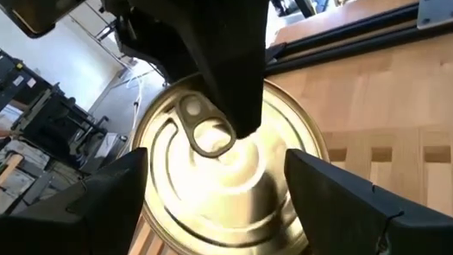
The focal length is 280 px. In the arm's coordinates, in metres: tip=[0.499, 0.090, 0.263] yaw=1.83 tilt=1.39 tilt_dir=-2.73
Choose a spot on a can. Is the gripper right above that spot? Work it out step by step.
Can: pixel (219, 212)
Where the gripper would land: (255, 191)
Error right in the picture ≈ -0.015 m
Error up in the picture ≈ -0.006 m
Picture right, in the arm's axes = (cos(yaw), sin(yaw)) = (cos(1.83), sin(1.83)) = (-0.256, 0.967)
Picture up, in the arm's axes = (-sin(yaw), cos(yaw)) = (-0.967, -0.256)
Move = error right * picture right + error up * picture up = -0.015 * (-0.256, 0.967) + (-0.006) * (-0.967, -0.256) = (0.010, -0.013) m
Target = tip + move = (0.499, 0.090) + (0.010, -0.013) = (0.509, 0.077) m
Length of the move = sqrt(0.010^2 + (-0.013)^2) = 0.016 m
Lined up (within 0.02 m)? 0.016 < 0.02, so yes
